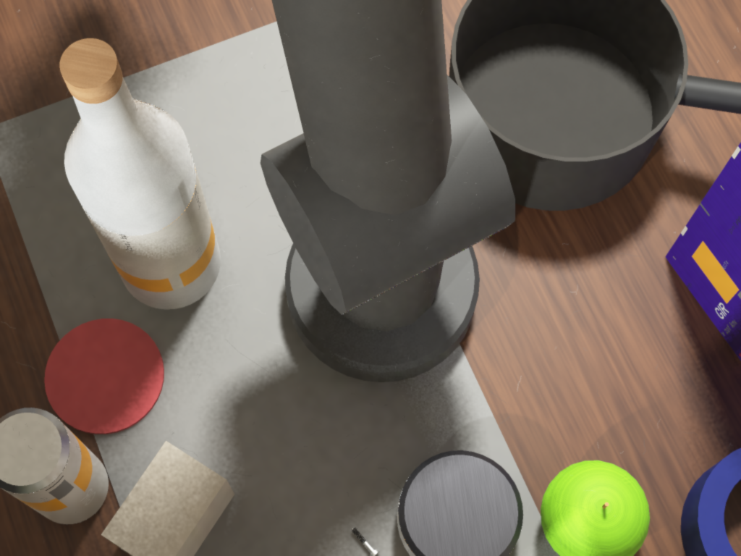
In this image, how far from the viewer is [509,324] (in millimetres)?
928

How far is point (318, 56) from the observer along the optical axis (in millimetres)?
595

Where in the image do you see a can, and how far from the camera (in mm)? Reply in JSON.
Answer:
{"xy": [459, 507], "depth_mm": 846}

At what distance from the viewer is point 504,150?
0.888 m

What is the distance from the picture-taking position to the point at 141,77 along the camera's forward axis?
3.255ft

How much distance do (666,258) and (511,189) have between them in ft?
0.867

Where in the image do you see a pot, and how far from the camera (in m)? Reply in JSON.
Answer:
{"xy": [577, 90], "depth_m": 0.989}

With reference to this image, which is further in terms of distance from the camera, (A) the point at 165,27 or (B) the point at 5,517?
(A) the point at 165,27

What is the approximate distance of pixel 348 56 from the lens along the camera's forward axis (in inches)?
23.19

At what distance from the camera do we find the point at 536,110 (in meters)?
0.983

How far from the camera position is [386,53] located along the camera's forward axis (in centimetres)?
59.1

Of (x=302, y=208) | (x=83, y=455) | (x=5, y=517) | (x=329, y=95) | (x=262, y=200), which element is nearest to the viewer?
(x=329, y=95)

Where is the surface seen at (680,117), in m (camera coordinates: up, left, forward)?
(0.126, -0.245, 0.987)

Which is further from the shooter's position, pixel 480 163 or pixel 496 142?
pixel 496 142

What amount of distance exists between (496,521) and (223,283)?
0.879ft

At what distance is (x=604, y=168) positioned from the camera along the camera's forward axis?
88.9 cm

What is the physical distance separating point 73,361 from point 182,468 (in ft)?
0.450

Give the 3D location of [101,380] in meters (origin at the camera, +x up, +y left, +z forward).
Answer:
(-0.074, 0.195, 0.906)

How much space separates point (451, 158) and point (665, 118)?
0.239 meters
